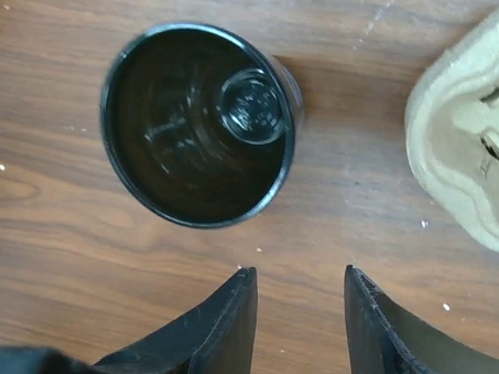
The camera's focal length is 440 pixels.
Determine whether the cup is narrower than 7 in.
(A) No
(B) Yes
(B)
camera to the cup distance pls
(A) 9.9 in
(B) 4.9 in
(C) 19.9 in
(A)
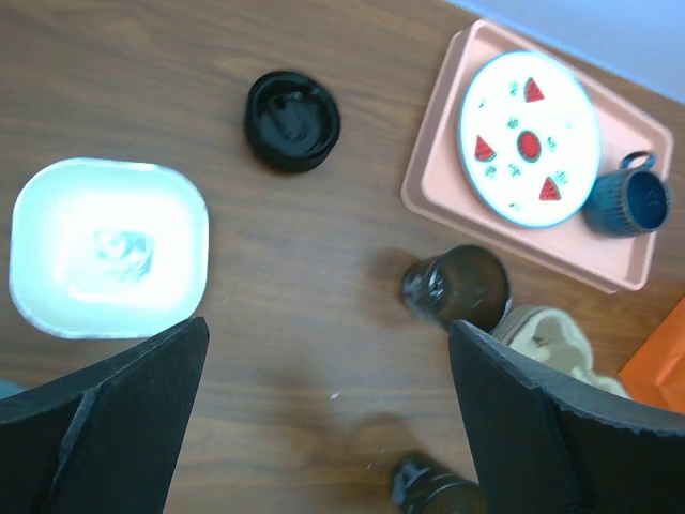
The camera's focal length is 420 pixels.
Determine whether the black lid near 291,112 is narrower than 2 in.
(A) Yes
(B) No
(B)
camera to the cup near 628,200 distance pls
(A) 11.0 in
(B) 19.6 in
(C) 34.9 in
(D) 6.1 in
(B)
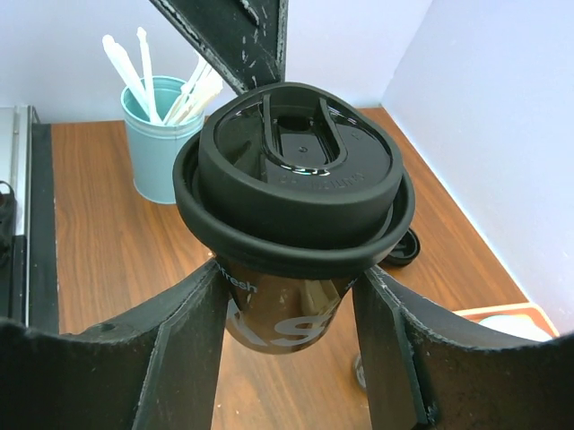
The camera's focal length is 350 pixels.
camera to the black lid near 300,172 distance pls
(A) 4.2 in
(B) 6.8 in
(A)
